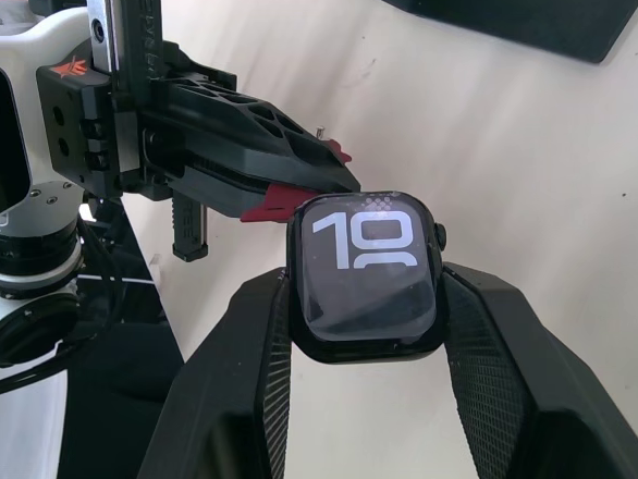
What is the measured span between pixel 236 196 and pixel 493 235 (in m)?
0.088

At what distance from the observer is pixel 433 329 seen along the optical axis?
3.47 inches

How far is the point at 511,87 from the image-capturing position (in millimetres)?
150

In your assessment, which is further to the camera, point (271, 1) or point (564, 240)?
point (271, 1)

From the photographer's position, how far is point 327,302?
3.58 inches

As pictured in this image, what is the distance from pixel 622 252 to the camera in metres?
0.118

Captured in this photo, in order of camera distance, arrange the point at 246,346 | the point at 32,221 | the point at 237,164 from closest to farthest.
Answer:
the point at 246,346
the point at 237,164
the point at 32,221

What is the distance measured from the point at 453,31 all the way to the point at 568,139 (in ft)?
0.231

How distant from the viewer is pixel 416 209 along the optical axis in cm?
10.0

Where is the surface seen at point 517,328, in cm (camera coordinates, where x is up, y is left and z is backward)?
(-1.4, -3.1, -6.7)

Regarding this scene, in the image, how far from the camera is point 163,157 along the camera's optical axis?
12.9cm

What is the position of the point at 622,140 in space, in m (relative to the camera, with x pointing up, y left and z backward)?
(0.028, -0.086, -0.121)

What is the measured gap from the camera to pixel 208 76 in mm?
151

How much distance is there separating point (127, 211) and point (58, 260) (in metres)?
0.211

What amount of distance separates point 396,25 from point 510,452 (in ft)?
0.623

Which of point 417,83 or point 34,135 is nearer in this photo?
point 34,135

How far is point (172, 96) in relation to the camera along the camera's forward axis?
0.403 ft

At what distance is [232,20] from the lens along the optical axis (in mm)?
342

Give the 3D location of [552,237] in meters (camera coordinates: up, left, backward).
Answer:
(0.001, -0.071, -0.132)

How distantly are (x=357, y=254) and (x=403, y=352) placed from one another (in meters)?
0.022

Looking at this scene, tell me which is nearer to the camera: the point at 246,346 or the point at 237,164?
the point at 246,346

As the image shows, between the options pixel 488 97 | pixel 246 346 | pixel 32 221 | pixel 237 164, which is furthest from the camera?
pixel 32 221

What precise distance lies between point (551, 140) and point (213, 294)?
0.724 ft
